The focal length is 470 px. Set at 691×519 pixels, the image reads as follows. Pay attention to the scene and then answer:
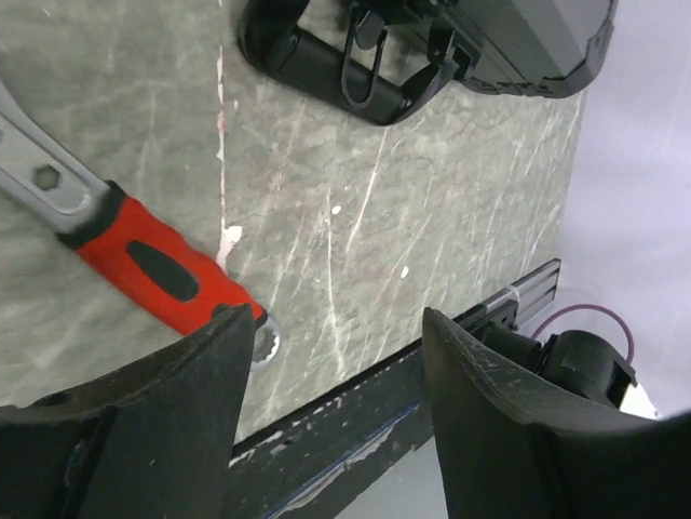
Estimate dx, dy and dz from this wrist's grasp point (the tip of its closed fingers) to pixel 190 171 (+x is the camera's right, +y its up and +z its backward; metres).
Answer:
(-0.068, 0.058, -0.064)

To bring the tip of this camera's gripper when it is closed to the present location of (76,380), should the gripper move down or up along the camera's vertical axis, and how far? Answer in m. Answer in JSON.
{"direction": "down", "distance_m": 0.032}

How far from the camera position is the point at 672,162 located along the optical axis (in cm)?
59.8

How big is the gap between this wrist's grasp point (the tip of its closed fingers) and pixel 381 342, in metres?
0.236

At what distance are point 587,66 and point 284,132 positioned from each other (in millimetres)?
197

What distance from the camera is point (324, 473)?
357mm

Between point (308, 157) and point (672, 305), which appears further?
point (672, 305)

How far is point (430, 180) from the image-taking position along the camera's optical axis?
0.374m

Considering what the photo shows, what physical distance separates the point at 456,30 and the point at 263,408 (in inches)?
9.82

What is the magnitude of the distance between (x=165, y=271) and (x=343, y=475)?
0.256m

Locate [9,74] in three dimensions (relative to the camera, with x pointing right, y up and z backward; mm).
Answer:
(-111, 61, -155)

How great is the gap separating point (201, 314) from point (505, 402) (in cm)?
17.2

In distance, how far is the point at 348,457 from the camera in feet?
1.233

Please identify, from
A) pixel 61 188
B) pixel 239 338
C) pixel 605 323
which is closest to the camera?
pixel 239 338

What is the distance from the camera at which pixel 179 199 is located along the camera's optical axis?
213 mm

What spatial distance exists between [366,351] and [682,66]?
55.6 centimetres

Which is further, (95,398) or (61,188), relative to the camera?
(61,188)

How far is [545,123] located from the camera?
1.771ft

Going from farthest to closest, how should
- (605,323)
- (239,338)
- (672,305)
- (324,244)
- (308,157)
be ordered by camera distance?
(605,323) > (672,305) > (324,244) > (308,157) > (239,338)

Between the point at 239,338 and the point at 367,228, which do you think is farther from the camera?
the point at 367,228

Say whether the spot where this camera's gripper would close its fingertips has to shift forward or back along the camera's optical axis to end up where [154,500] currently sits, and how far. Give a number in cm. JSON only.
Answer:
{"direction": "back", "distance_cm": 7.3}

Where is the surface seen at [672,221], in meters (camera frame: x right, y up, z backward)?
(0.438, 0.051, -0.610)

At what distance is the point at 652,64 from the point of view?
59.3 cm

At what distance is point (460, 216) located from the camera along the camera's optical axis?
43.0 centimetres

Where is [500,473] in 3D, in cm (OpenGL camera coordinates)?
(2.3, -3.2, -6.9)

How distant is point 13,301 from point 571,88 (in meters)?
0.328

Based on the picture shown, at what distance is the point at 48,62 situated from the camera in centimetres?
16.3
